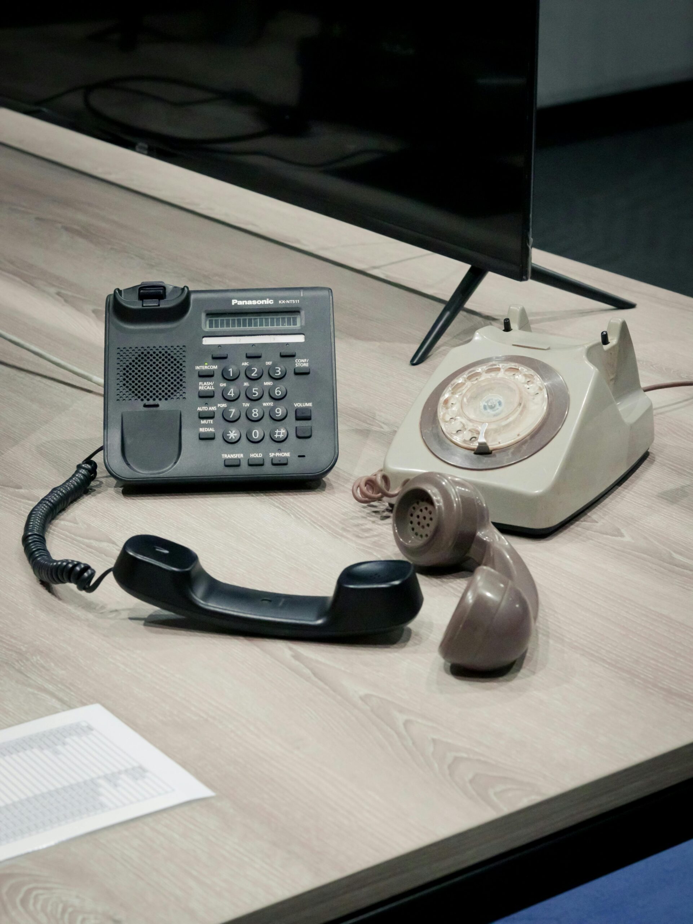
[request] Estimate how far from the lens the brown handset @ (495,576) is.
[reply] 39.2 in
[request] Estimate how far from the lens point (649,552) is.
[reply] 44.3 in
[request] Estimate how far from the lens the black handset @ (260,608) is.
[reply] 40.7 in
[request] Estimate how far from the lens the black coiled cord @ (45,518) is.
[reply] 45.4 in
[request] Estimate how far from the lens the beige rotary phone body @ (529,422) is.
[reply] 45.6 in
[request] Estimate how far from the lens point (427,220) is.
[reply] 56.6 in
